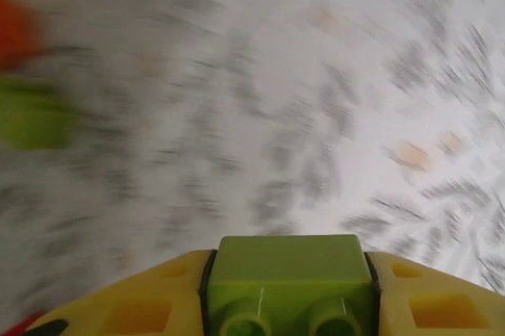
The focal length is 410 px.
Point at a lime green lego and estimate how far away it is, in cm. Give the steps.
Position in the image: (291, 300)
Opposite edges: (207, 305), (374, 305)
Apparent span = 374 − 207 = 167 px
True span ≈ 3.1 cm
Depth = focal length × true span ÷ apparent span = 410 × 3.1 ÷ 167 = 7.6 cm
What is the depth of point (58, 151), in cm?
20.3
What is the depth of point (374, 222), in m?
0.189
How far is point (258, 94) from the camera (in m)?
0.195
